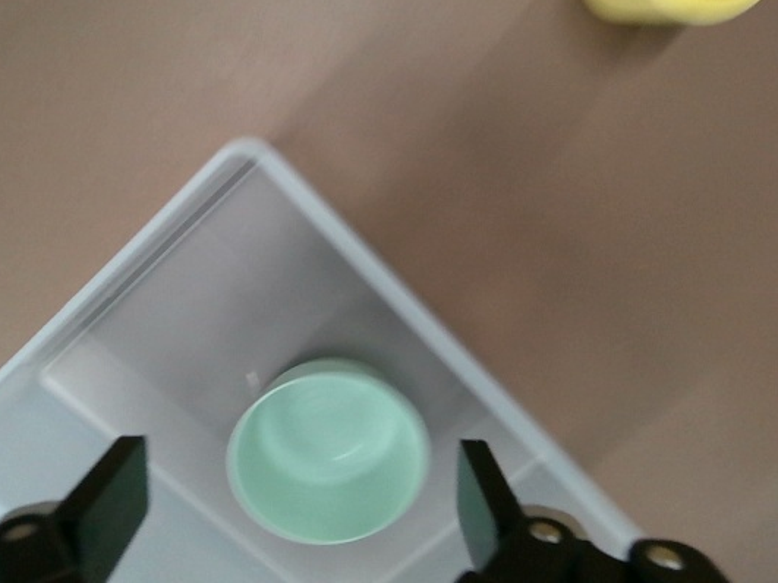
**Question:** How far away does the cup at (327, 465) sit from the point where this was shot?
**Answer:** 40.1 centimetres

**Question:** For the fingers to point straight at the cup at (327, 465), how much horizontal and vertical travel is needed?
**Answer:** right: 0.1 centimetres, then down: 11.9 centimetres

